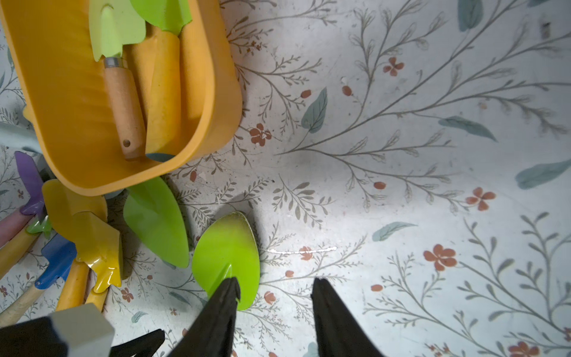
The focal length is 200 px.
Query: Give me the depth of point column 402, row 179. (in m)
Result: 0.153 m from the camera.
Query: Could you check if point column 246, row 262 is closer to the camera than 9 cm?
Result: No
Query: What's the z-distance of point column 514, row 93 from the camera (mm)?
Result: It's 129 mm away.
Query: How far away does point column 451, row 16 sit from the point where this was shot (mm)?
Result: It's about 134 mm away.
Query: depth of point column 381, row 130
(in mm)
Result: Depth: 153 mm.
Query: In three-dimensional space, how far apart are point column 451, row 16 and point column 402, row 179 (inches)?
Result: Roughly 4.2 in in a straight line.
